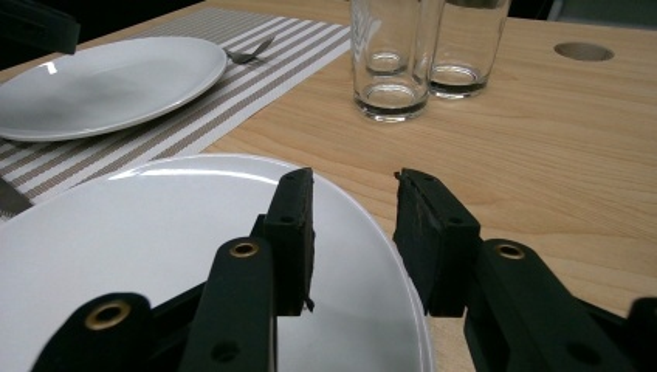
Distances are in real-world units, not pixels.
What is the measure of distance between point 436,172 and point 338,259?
3.69 inches

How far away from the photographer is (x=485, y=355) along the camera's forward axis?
6.6cm

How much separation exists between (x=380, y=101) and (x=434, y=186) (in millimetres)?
166

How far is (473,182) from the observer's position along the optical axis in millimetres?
198

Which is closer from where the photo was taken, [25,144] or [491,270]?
[491,270]

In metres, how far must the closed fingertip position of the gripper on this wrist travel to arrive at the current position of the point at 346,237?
0.042

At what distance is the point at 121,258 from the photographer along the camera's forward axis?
165 mm

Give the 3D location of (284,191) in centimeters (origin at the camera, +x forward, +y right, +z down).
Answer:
(9.0, -1.1, 0.1)

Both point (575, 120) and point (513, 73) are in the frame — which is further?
point (513, 73)

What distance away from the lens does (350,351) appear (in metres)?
0.121

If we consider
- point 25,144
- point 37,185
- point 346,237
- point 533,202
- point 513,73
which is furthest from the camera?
point 513,73

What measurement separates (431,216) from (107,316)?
0.067 meters

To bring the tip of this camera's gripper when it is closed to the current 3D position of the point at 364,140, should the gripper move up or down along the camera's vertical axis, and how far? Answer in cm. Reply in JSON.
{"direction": "up", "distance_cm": 3.9}

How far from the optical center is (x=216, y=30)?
0.443 m

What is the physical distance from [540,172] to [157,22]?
0.530 m

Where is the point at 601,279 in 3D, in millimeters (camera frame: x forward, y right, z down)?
(146, 120, 41)

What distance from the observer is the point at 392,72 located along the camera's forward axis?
0.738 ft

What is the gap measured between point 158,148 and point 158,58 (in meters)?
0.174

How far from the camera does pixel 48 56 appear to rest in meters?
0.411

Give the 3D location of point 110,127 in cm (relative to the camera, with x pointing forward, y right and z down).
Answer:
(23.5, -15.2, -4.1)

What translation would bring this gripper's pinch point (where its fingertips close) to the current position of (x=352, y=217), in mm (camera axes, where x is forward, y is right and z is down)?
(41, 3, 8)

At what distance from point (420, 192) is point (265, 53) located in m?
0.332

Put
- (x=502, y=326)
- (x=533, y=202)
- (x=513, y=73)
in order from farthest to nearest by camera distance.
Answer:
(x=513, y=73)
(x=533, y=202)
(x=502, y=326)

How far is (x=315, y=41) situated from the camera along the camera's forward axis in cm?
39.0

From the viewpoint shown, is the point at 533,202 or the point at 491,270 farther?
the point at 533,202

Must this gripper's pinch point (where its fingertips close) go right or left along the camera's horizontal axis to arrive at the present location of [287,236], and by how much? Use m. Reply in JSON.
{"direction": "left", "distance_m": 0.018}

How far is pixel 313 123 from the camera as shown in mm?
257
